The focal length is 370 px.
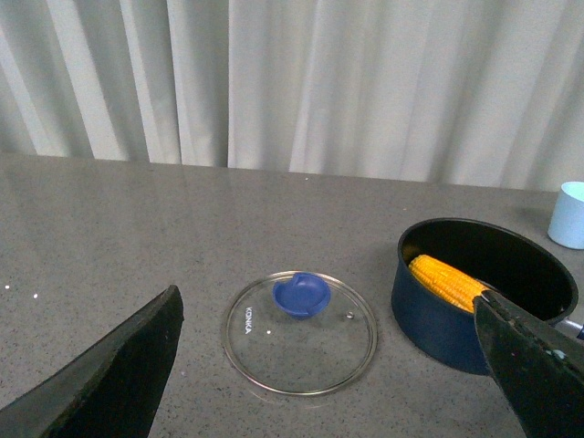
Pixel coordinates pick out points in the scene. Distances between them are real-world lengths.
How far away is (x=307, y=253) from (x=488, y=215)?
33.4 centimetres

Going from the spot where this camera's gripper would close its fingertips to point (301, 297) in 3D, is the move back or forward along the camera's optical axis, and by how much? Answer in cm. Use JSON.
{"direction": "forward", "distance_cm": 27.8}

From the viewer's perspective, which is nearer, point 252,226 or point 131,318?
point 131,318

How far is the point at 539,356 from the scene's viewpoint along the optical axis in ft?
0.249

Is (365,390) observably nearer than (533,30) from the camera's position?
Yes

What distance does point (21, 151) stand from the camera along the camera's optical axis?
81.9 cm

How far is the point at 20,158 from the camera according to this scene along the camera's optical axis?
0.808 m

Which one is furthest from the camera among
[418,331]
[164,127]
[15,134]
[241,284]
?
[15,134]

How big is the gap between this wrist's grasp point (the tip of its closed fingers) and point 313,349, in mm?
299

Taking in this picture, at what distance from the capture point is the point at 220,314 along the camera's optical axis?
0.420 metres

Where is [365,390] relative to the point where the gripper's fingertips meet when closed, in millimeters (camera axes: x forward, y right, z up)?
(239, 61, -135)

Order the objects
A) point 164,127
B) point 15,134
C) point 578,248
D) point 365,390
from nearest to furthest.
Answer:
1. point 365,390
2. point 578,248
3. point 164,127
4. point 15,134

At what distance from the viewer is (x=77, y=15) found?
0.623m

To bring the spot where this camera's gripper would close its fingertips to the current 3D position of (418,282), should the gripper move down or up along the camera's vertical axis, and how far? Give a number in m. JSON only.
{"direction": "down", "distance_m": 0.034}

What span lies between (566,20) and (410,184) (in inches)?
13.46

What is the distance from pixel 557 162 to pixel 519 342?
2.556ft

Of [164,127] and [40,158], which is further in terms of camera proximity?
[40,158]

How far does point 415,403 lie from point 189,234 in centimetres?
38.5

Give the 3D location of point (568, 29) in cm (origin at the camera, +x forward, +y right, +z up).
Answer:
(56.2, 43.0, 30.2)

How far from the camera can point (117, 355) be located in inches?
2.81

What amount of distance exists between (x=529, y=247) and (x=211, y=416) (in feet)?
1.222

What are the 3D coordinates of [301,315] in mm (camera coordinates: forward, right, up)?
(355, 10, -89)

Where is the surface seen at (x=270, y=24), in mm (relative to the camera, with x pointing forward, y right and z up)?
(607, -34, 336)

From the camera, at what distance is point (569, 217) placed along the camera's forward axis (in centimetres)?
52.3

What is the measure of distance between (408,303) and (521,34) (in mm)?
486

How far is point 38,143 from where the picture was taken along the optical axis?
786 millimetres

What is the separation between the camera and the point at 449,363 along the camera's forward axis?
1.186ft
